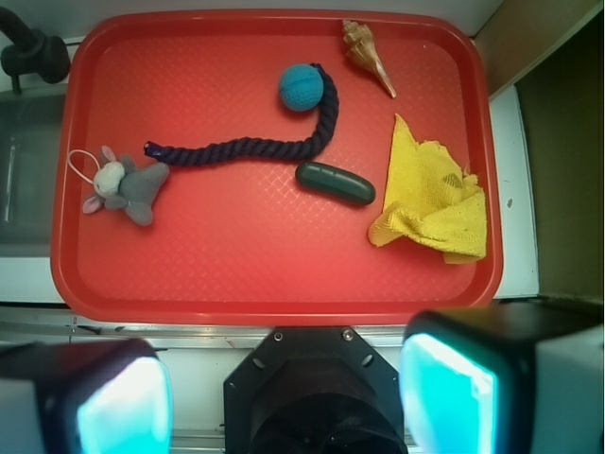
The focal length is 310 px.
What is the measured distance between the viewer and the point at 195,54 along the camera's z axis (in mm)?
321

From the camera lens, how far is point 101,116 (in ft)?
1.031

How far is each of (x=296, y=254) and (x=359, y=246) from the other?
2.47 inches

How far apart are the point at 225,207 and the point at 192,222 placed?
0.035 meters

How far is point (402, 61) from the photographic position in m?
0.324

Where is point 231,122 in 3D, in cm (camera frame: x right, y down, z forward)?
(-5.7, -11.1, 31.5)

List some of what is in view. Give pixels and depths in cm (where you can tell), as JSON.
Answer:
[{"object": "red tray", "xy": [265, 275], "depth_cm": 30.1}, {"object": "gray animal", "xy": [127, 186]}]

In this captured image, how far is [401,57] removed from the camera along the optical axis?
32.4 centimetres

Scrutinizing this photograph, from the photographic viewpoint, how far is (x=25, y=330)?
29.3cm

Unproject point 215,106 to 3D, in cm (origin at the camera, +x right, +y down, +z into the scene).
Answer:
(-7.4, -12.8, 31.7)

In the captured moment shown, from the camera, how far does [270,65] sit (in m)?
0.322

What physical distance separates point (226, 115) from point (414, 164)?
19.7 centimetres

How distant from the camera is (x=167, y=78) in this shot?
31.8 centimetres

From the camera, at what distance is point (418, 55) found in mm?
325

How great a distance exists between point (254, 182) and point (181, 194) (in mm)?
74
